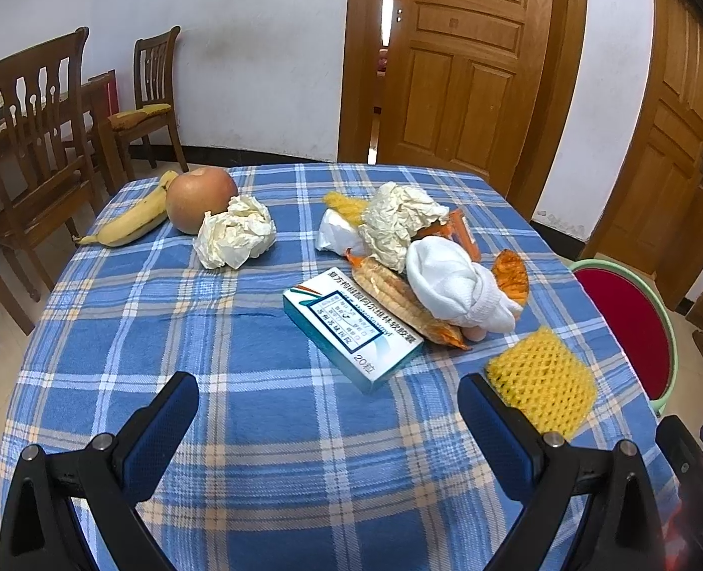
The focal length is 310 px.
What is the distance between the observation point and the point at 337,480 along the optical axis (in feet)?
0.468

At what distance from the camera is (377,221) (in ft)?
0.654

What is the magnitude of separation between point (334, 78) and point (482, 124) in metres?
0.752

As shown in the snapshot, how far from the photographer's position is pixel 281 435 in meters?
0.157

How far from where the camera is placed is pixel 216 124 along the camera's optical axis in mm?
1454

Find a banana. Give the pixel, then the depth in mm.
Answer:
(134, 220), 248 mm

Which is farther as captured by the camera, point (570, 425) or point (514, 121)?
point (514, 121)

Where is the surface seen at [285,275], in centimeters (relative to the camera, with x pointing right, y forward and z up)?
(-5.4, 24.8, 0.8)

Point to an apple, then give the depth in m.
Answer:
[201,197], 0.242 m

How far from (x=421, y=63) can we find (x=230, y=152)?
3.808 ft

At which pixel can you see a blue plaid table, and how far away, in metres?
(254, 436), 0.154 metres

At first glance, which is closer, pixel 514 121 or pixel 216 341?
pixel 216 341

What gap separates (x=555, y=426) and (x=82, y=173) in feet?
4.041

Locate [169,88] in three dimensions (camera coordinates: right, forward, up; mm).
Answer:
(-963, 1200, 1078)

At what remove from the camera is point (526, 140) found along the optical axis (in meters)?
1.195

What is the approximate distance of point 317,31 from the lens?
100.1 cm

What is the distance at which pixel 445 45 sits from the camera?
112.3cm

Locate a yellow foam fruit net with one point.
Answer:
(543, 381)

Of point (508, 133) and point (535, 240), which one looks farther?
point (508, 133)

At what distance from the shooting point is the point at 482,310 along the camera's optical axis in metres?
0.170

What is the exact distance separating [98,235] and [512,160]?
5.345 feet

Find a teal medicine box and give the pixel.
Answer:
(353, 328)
